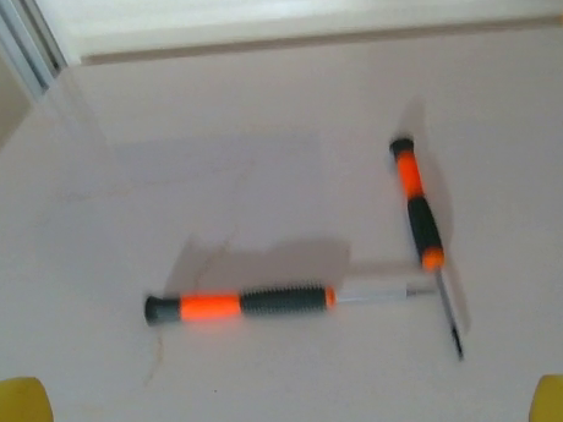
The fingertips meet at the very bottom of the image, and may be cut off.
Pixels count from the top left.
[INFO] the small screwdriver seen at x=428, y=242 offset from the jaw tips along pointing direction: 148 millimeters
[INFO] sideways offset of the small screwdriver seen at x=428, y=242 from fingertips: right by 73 millimeters
